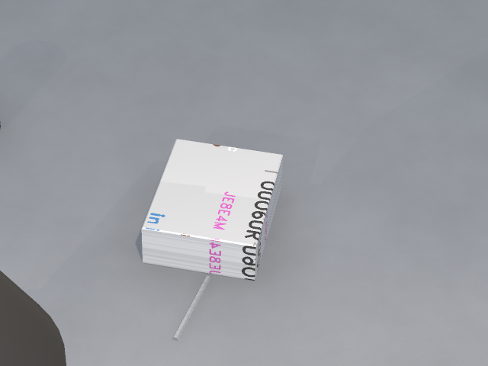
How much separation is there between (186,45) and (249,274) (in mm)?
245

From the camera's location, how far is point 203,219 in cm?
85.9

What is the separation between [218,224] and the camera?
0.856m

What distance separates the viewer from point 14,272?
864 millimetres

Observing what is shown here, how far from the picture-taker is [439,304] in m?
0.852

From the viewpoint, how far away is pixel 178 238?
0.852 meters

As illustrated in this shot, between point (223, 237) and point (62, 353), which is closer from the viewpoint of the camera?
point (62, 353)

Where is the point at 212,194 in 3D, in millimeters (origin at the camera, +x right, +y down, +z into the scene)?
(-19, 7, 877)

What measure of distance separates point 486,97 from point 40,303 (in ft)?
1.170

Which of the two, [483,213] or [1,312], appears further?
[483,213]

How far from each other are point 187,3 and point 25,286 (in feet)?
1.034

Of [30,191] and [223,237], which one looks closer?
[223,237]

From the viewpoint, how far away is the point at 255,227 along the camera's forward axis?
2.806ft

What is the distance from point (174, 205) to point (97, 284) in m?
0.067

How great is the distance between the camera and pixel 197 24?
1.064m

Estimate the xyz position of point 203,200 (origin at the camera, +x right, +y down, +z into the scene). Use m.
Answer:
(-0.025, 0.011, 0.872)

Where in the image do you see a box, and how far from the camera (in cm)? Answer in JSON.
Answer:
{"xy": [213, 210], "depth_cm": 86.6}

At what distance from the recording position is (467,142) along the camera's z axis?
3.170 feet
